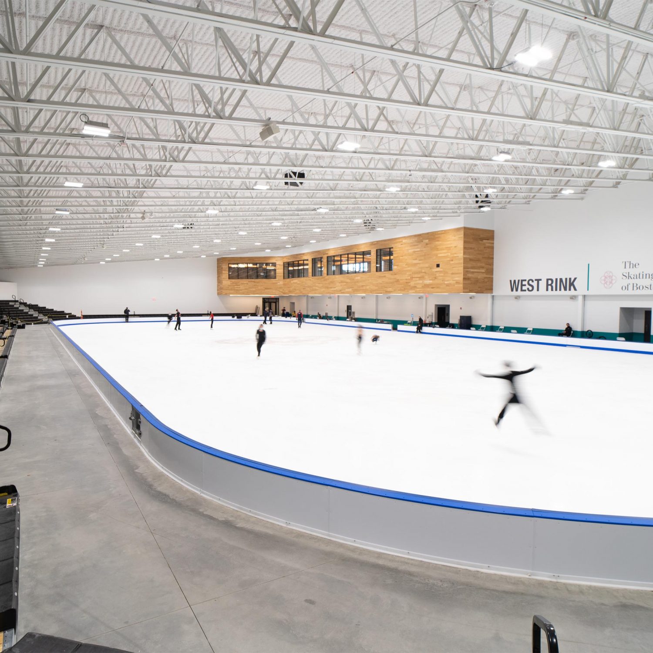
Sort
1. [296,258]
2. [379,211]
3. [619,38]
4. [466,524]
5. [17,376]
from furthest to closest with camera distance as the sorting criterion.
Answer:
[296,258] → [379,211] → [17,376] → [619,38] → [466,524]

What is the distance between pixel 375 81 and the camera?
1149cm

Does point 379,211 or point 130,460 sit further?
point 379,211

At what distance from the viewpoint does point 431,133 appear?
571 inches

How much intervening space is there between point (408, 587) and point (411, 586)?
27mm

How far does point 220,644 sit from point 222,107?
373 inches

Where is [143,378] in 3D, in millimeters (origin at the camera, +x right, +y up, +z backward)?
(-4930, -1386, -12250)

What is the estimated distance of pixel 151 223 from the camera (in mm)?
24969

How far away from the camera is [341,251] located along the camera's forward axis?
38094 millimetres

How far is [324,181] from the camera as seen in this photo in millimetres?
16531

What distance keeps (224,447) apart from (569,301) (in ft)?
71.6

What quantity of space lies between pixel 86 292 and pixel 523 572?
49.8 metres

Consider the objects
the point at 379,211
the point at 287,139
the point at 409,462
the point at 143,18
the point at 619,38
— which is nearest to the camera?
the point at 409,462

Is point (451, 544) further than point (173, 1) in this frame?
No

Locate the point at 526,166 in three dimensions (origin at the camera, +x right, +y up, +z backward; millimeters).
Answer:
(7274, 5833, -16578)

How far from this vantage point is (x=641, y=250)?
1955cm

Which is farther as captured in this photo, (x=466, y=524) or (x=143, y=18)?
(x=143, y=18)

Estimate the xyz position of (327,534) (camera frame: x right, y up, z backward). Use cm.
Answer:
(1, -188, -411)

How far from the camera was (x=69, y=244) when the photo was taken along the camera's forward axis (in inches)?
1171

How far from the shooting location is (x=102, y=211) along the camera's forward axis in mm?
20078

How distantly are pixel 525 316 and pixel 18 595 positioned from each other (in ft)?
85.7

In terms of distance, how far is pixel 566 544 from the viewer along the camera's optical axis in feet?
11.3

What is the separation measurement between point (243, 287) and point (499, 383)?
39.2 meters
